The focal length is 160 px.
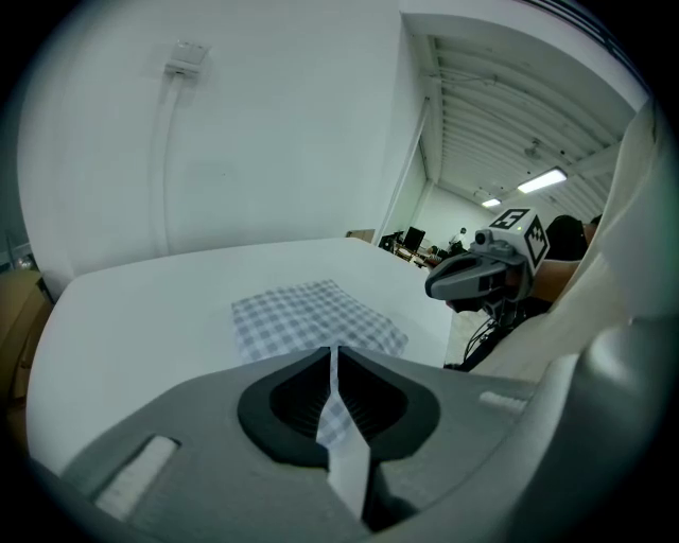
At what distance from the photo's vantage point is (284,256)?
47.1cm

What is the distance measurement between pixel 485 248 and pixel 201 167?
640 millimetres

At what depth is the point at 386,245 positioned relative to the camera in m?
3.322

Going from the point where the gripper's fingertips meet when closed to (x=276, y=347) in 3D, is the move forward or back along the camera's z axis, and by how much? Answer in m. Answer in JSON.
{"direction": "forward", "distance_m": 0.089}

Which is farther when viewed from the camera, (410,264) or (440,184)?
(440,184)

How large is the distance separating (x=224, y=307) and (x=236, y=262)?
0.529ft

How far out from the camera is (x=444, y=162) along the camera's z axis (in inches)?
112.56

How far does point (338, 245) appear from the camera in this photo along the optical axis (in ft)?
2.300

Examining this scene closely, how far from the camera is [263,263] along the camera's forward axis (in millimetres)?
400

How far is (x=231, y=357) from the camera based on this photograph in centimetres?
17.9

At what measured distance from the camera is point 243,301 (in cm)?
25.3

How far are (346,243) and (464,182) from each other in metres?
4.614

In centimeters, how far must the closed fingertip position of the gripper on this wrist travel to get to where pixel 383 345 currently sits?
19.7

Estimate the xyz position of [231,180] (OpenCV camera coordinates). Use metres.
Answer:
(-0.320, -0.269, 0.398)

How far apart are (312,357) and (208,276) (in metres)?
0.337

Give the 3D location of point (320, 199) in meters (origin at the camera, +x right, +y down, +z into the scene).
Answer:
(-0.084, -0.357, 0.782)

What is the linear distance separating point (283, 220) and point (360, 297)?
480 mm

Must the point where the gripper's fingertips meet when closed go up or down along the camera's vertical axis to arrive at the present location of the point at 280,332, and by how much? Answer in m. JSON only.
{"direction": "down", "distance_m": 0.042}

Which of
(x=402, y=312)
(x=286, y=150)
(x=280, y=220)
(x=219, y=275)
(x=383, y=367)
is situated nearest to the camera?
(x=383, y=367)

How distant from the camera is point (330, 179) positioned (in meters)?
0.763

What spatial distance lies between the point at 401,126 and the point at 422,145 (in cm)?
190.5

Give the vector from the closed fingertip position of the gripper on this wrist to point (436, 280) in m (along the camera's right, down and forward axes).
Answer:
(0.116, -0.039, 0.071)

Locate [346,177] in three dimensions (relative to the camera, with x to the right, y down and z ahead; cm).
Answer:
(5.3, -53.5, 85.9)

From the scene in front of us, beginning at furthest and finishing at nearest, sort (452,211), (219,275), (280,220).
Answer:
(452,211), (280,220), (219,275)

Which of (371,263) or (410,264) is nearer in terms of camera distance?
(371,263)

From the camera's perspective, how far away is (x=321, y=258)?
20.97 inches

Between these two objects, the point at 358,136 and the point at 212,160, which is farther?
the point at 358,136
